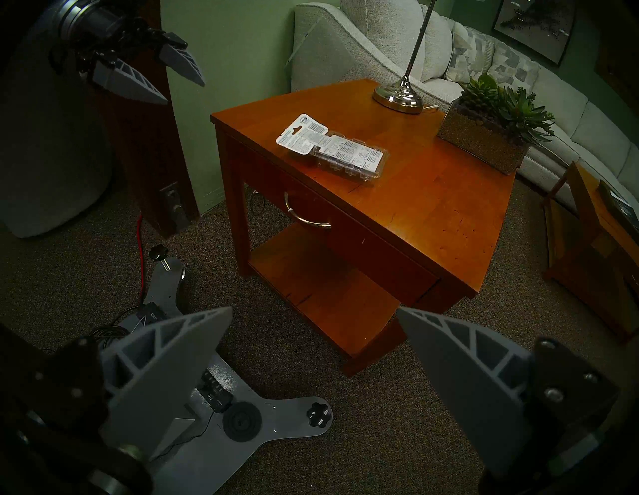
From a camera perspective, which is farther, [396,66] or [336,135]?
[396,66]

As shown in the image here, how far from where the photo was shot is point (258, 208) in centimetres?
113.5

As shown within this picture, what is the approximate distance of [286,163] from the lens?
0.393m

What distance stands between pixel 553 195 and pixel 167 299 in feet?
8.020

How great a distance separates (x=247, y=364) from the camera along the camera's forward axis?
739 millimetres

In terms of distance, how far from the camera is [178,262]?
2.677 feet

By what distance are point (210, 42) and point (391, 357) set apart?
3.958 feet

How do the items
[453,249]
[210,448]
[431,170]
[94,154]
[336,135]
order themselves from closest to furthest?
[453,249], [336,135], [431,170], [210,448], [94,154]

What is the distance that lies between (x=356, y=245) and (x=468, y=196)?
232 millimetres

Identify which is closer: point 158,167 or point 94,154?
point 158,167

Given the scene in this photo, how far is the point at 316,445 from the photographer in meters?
0.626

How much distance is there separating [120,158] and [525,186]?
259.7 centimetres

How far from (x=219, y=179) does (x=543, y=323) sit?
1657 millimetres

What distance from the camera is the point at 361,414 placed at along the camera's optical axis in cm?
69.2

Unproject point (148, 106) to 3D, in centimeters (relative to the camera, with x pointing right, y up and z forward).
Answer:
(-49.1, 40.8, 62.5)

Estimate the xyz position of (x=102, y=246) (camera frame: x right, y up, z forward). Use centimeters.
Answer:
(-89.0, -0.3, 89.6)

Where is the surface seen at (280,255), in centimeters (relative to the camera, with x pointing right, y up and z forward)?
(-12.9, -3.7, 88.2)

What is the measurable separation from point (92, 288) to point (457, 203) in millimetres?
1168

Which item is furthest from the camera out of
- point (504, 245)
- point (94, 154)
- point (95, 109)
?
point (504, 245)

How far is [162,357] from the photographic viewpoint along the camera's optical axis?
63 mm

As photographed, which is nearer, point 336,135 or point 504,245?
point 336,135

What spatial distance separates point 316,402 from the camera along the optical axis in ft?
1.832

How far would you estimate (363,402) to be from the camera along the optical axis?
2.347 ft
